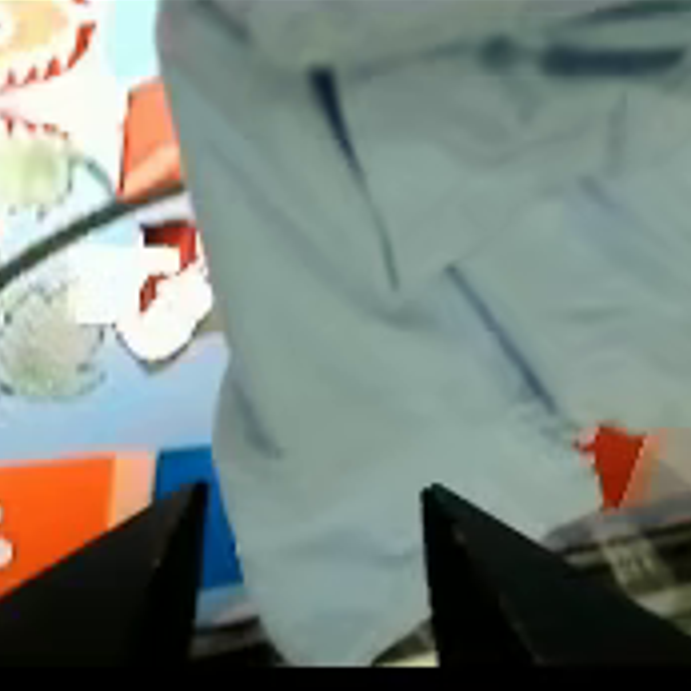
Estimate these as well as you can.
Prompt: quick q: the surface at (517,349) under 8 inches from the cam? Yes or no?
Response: No.

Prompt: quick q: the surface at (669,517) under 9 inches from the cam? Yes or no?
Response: No.

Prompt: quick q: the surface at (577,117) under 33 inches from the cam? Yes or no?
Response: Yes.

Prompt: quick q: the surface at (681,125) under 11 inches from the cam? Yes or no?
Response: No.

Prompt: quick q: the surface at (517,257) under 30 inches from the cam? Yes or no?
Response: Yes.

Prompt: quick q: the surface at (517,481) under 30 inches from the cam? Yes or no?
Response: Yes.

